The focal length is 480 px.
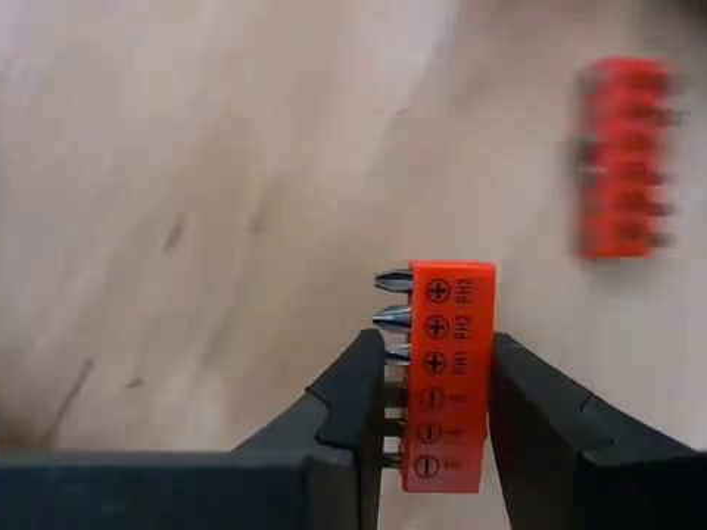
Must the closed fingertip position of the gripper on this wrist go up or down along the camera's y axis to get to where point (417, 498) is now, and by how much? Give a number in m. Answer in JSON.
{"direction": "down", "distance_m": 0.040}

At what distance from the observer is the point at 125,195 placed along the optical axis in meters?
0.107

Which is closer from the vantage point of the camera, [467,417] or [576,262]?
[467,417]

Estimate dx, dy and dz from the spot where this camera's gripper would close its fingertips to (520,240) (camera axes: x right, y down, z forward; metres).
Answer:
(0.025, -0.026, 0.012)

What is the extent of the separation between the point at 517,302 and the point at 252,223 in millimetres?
69

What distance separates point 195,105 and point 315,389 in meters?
0.069

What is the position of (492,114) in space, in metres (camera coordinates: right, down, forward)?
(0.035, -0.038, 0.117)

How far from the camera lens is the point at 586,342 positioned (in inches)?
4.93

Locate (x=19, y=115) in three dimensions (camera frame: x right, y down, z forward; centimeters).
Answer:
(-6.8, -3.1, 10.3)

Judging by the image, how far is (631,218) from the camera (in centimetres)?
11.7

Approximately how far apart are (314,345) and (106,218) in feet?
0.175

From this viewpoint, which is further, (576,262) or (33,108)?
(576,262)

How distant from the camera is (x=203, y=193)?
10.9 centimetres

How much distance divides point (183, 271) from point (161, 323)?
1.3cm

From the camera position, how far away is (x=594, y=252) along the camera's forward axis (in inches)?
4.77

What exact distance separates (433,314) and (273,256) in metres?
0.040

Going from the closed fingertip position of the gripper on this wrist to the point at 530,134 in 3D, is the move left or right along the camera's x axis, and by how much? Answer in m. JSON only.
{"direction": "right", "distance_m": 0.027}

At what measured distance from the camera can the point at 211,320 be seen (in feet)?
0.365

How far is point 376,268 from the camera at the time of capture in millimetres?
116

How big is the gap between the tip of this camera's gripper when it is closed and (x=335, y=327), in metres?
0.024

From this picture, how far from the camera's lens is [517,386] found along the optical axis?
76mm

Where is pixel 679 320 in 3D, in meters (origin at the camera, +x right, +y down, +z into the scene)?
(0.093, 0.016, 0.129)

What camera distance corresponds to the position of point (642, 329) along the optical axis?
12.7 cm

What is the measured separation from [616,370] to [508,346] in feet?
0.182
